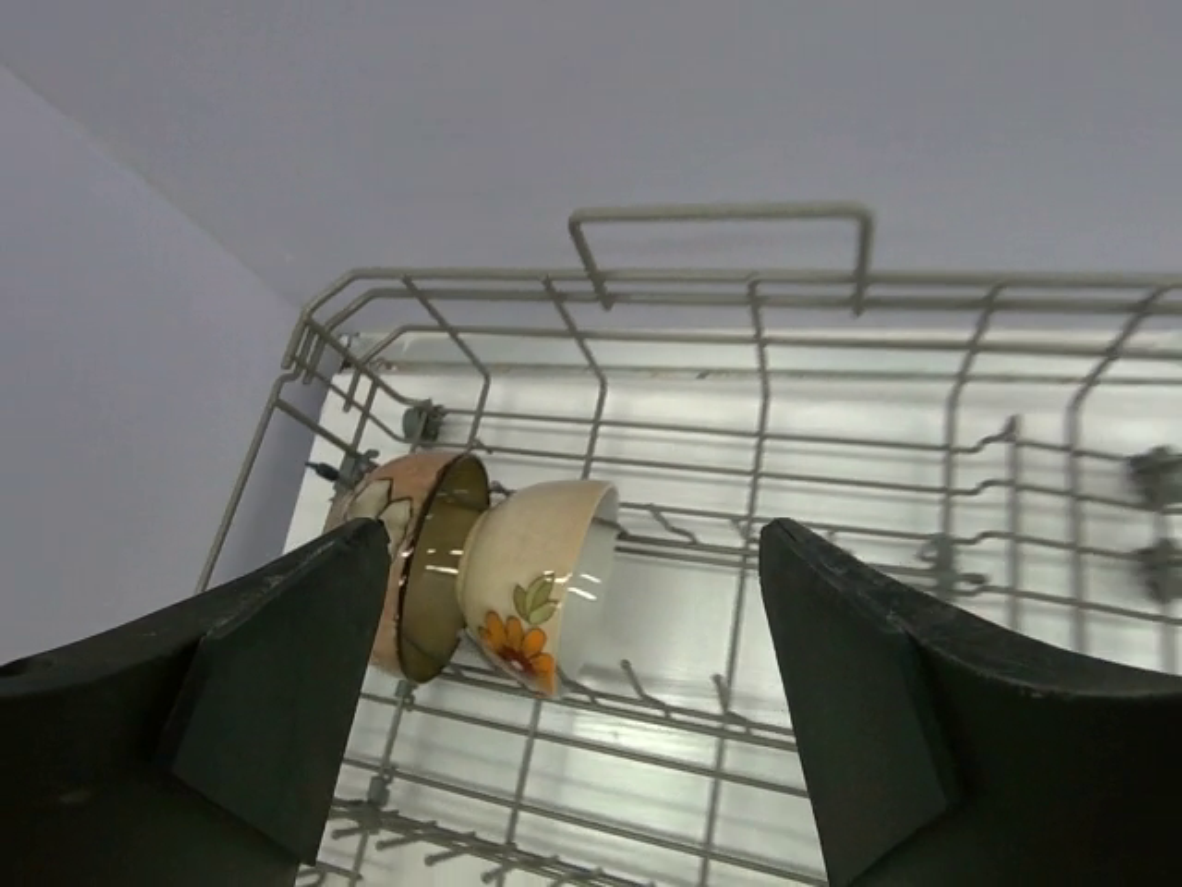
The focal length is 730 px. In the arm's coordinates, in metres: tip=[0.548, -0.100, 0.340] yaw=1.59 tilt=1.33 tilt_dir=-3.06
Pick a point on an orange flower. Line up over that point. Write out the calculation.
Orange flower: pixel (519, 645)
Spot straight below the gripper: (715, 693)
Error right in the image ~ -0.080 m
Error up in the image ~ 0.014 m
Image right, in the arm's axes = (cos(yaw), sin(yaw)) = (cos(1.59), sin(1.59)) = (-0.019, 1.000)
Image up, in the arm's axes = (-sin(yaw), cos(yaw)) = (-1.000, -0.019)
Move = error right * image right + error up * image up = -0.080 * (-0.019, 1.000) + 0.014 * (-1.000, -0.019) = (-0.012, -0.080) m
Target = tip + move = (0.548, -0.100) + (-0.012, -0.080) = (0.536, -0.180) m
Distance to move = sqrt((-0.012)**2 + (-0.080)**2) = 0.081 m
Lined up before the move (within 0.02 m)? 0.081 >= 0.02, so no
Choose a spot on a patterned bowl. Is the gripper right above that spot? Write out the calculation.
Patterned bowl: pixel (540, 553)
Spot straight below the gripper: (715, 693)
Error right in the image ~ -0.065 m
Error up in the image ~ 0.052 m
Image right, in the arm's axes = (cos(yaw), sin(yaw)) = (cos(1.59), sin(1.59)) = (-0.019, 1.000)
Image up, in the arm's axes = (-sin(yaw), cos(yaw)) = (-1.000, -0.019)
Move = error right * image right + error up * image up = -0.065 * (-0.019, 1.000) + 0.052 * (-1.000, -0.019) = (-0.051, -0.066) m
Target = tip + move = (0.548, -0.100) + (-0.051, -0.066) = (0.497, -0.166) m
Distance to move = sqrt((-0.051)**2 + (-0.066)**2) = 0.083 m
Lined up (within 0.02 m)? 0.083 >= 0.02, so no
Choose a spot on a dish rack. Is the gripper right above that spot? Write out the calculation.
Dish rack: pixel (974, 425)
Spot straight below the gripper: (715, 693)
Error right in the image ~ 0.163 m
Error up in the image ~ 0.144 m
Image right, in the arm's axes = (cos(yaw), sin(yaw)) = (cos(1.59), sin(1.59)) = (-0.019, 1.000)
Image up, in the arm's axes = (-sin(yaw), cos(yaw)) = (-1.000, -0.019)
Move = error right * image right + error up * image up = 0.163 * (-0.019, 1.000) + 0.144 * (-1.000, -0.019) = (-0.147, 0.160) m
Target = tip + move = (0.548, -0.100) + (-0.147, 0.160) = (0.401, 0.060) m
Distance to move = sqrt((-0.147)**2 + 0.160**2) = 0.217 m
Lined up (within 0.02 m)? 0.217 >= 0.02, so no
